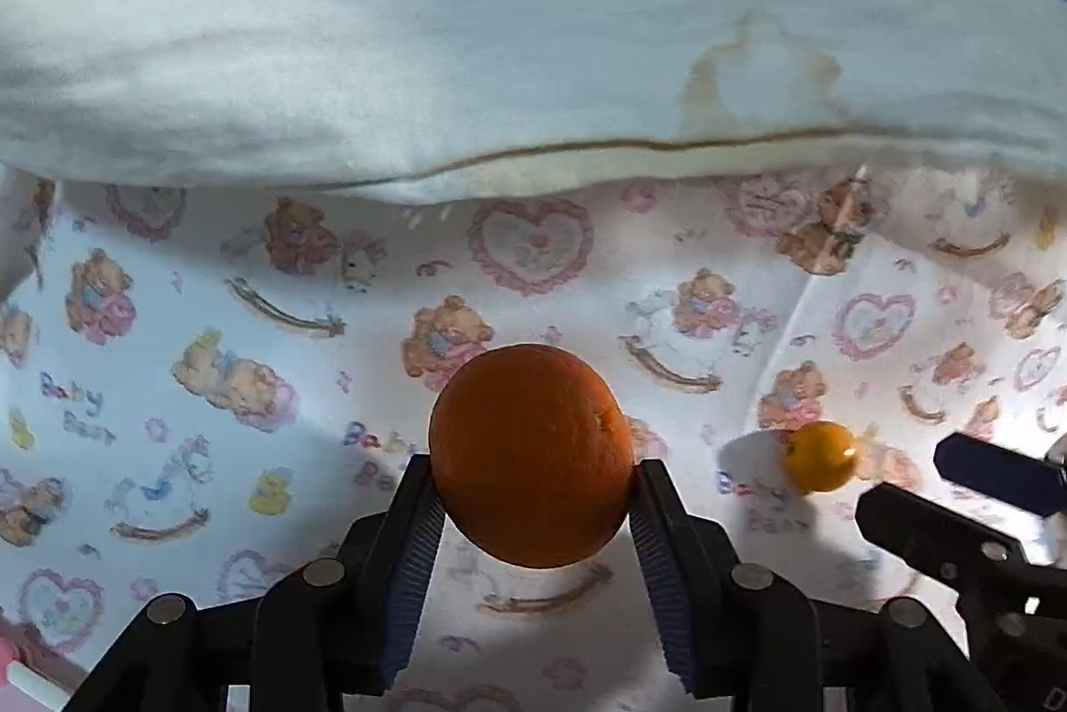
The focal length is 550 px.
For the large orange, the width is 4.1 cm.
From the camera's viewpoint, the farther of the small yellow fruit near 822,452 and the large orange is the small yellow fruit.
